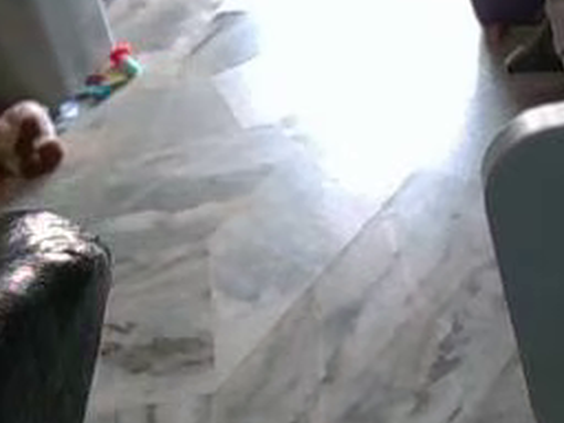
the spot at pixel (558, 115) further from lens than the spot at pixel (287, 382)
No
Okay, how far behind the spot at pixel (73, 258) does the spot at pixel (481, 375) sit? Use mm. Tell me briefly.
About 1026mm further away.
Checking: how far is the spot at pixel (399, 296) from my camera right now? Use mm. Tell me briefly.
About 1258mm.
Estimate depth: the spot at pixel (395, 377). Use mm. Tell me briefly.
It's about 1144mm away.
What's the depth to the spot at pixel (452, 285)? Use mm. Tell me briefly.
The spot at pixel (452, 285) sits about 1254mm away.
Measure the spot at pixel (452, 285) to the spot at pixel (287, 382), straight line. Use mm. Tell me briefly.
About 274mm, straight-line.
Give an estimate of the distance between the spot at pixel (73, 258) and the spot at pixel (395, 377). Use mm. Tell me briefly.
Approximately 1086mm.
